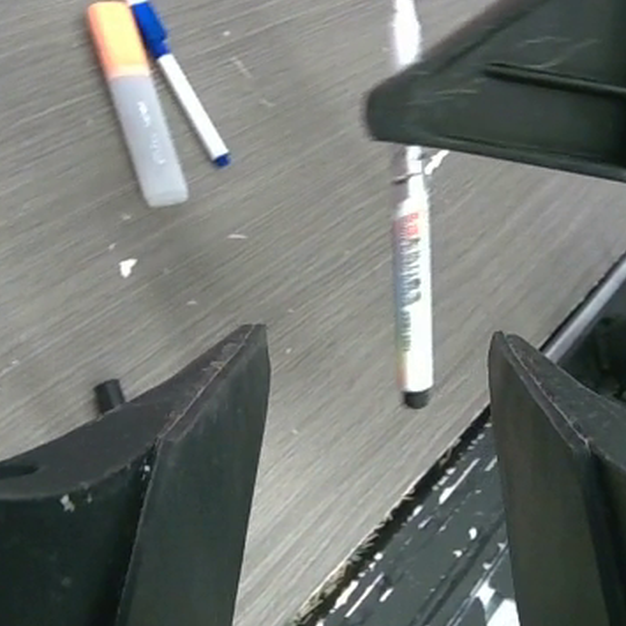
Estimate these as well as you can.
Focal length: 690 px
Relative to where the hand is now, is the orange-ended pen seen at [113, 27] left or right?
left

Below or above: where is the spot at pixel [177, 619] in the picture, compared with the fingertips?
below

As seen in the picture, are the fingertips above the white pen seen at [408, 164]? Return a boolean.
false

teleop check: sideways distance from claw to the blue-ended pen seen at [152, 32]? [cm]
13.2cm to the left

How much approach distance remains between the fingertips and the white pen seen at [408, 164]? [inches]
2.7in

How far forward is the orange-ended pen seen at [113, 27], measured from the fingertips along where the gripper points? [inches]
9.9in

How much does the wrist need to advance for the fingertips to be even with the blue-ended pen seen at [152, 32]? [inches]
10.5in

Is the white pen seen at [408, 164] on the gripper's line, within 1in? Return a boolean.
true

